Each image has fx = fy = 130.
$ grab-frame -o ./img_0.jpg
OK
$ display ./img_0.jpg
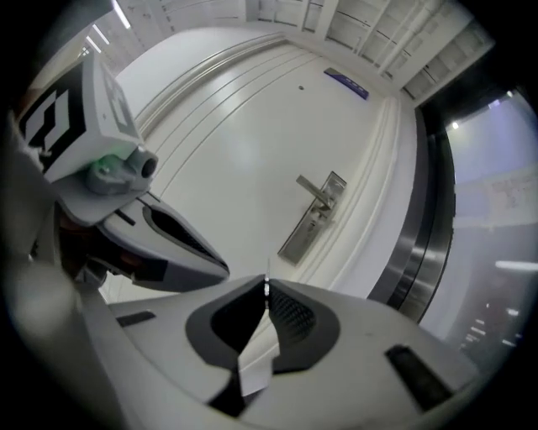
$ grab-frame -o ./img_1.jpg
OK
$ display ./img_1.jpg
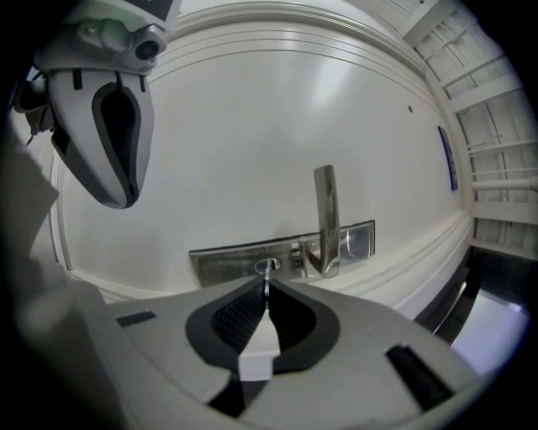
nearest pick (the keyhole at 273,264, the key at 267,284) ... key
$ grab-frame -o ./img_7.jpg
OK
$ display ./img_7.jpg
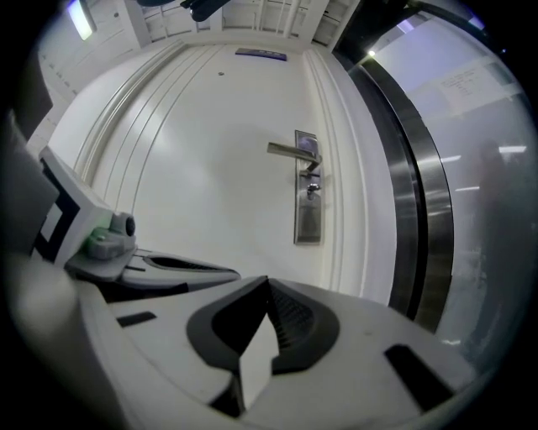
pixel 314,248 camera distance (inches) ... 11.8
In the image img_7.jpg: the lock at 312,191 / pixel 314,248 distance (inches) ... 5.7
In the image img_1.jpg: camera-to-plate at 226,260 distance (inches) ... 7.2
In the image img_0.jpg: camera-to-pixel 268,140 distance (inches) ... 15.4
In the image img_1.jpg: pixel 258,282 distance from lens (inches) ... 3.7
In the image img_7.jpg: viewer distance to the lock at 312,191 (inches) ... 12.1
